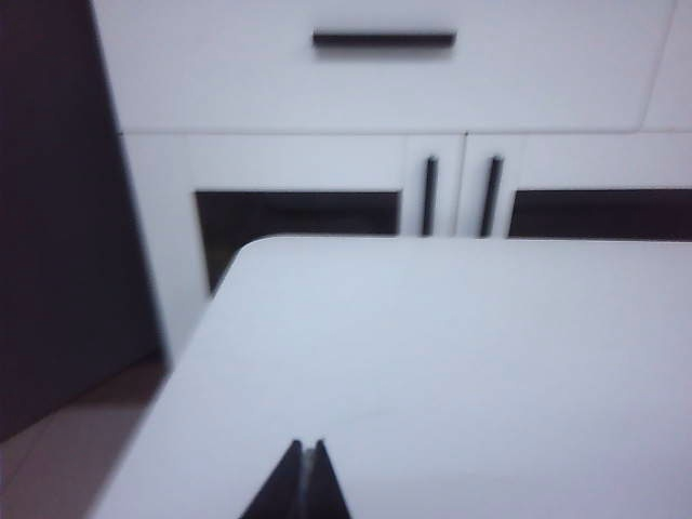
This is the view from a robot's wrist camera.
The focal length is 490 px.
- Range to the surface at (184, 310)?
- That's 70.6 centimeters.
- From where the camera stands, is the surface at (662, 194) or the surface at (449, 372) closer?
- The surface at (449, 372) is nearer.
- If you stretched a string from the surface at (662, 194) straight to the surface at (184, 310), how long would it be?
- Roughly 65.3 centimeters in a straight line.
- camera to the surface at (673, 225) longer than camera to the surface at (415, 351)? Write 1 for yes and 0 for no.
- 1
- Taking depth into account, what's the distance between the surface at (673, 225) and the surface at (415, 351)?
- I get 44.7 centimeters.
- How far is the surface at (449, 372) from the surface at (475, 128)?
- About 31.6 centimeters.
